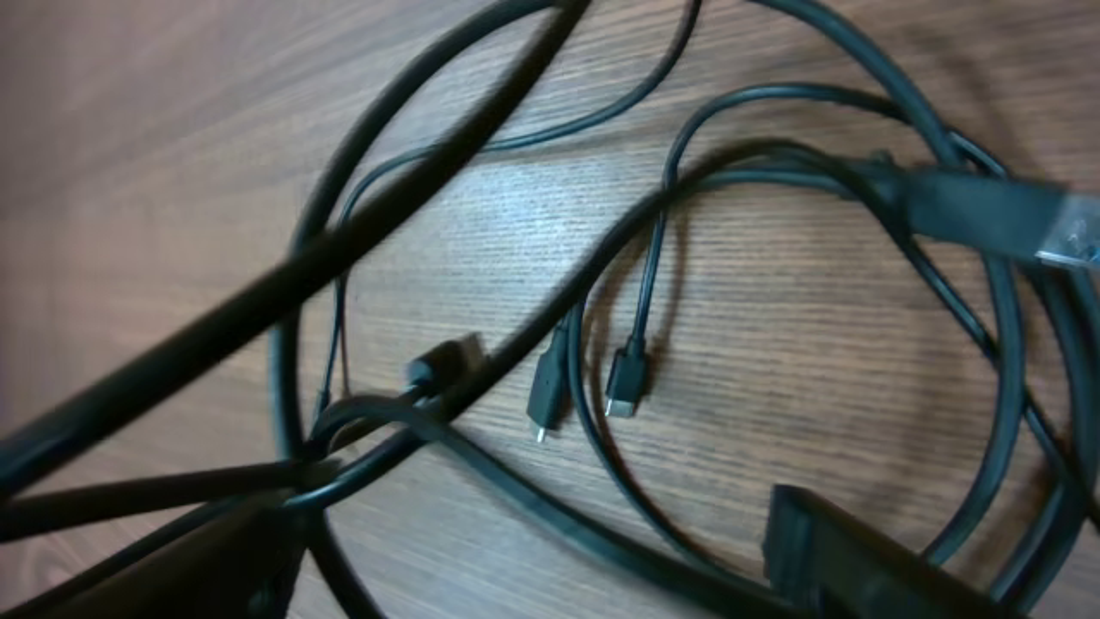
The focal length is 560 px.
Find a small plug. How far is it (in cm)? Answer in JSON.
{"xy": [624, 392], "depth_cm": 17.0}
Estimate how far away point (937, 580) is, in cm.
6.3
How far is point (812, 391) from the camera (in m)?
0.146
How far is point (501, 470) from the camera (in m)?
0.204
